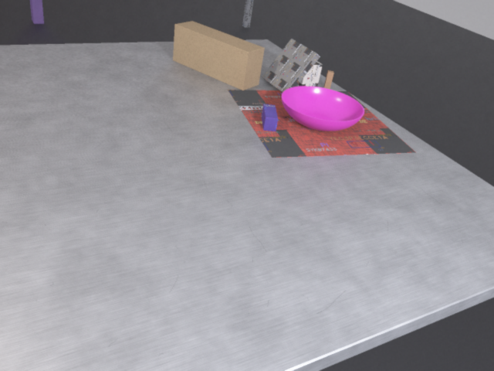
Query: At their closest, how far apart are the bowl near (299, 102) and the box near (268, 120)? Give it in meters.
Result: 0.018 m
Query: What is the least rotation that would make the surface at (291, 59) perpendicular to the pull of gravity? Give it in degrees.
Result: 54°
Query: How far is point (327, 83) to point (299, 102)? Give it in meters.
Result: 0.181 m
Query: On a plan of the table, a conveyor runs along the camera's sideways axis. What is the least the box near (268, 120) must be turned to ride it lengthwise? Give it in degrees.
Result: 88°
